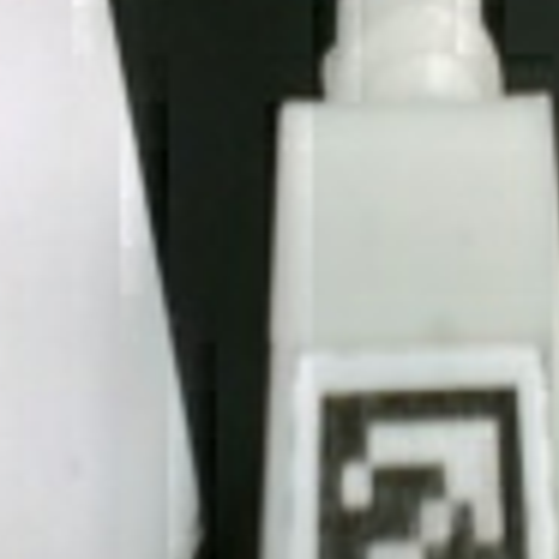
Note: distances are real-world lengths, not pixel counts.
The Euclidean distance from the spot at pixel x=123, y=399 to the spot at pixel x=393, y=267 measures 4.8 centimeters.
Comparing the spot at pixel x=327, y=135 with the spot at pixel x=21, y=435, the nearer to the camera is the spot at pixel x=327, y=135.
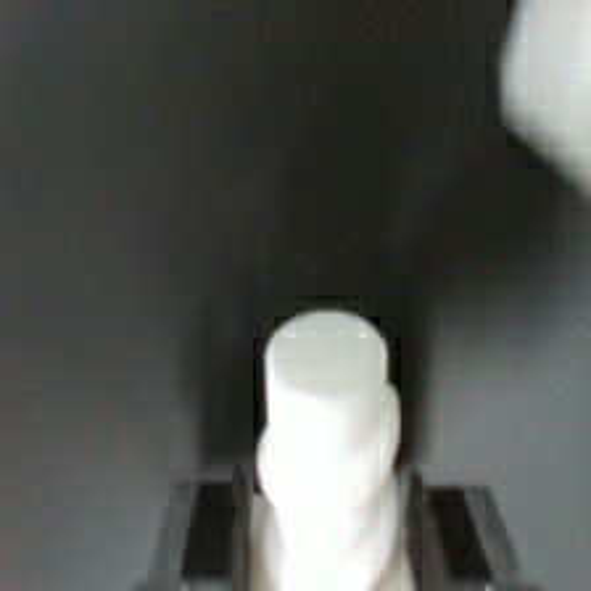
The Euclidean distance from the spot at pixel x=170, y=339 to the spot at pixel x=460, y=328 measures 6.9 centimeters.
